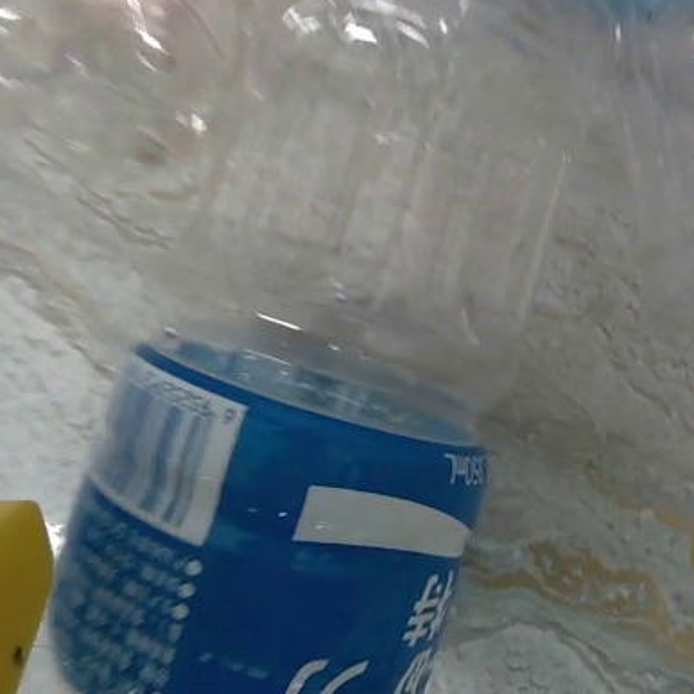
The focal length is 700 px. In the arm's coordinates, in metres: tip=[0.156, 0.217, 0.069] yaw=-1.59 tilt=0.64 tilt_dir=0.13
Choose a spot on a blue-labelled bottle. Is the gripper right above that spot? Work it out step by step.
Blue-labelled bottle: pixel (273, 551)
Spot straight below the gripper: (372, 529)
Error right in the picture: about -0.012 m
Error up in the picture: about -0.001 m
Picture right, in the arm's axes = (cos(yaw), sin(yaw)) = (cos(-1.59), sin(-1.59)) = (-0.019, -1.000)
Picture up, in the arm's axes = (-sin(yaw), cos(yaw)) = (1.000, -0.019)
Move = error right * picture right + error up * picture up = -0.012 * (-0.019, -1.000) + (-0.001) * (1.000, -0.019) = (-0.001, 0.012) m
Goal = tip + move = (0.156, 0.217) + (-0.001, 0.012) = (0.155, 0.229) m
Distance to move = sqrt((-0.001)^2 + 0.012^2) = 0.012 m
Lined up (within 0.02 m)? 0.012 < 0.02, so yes
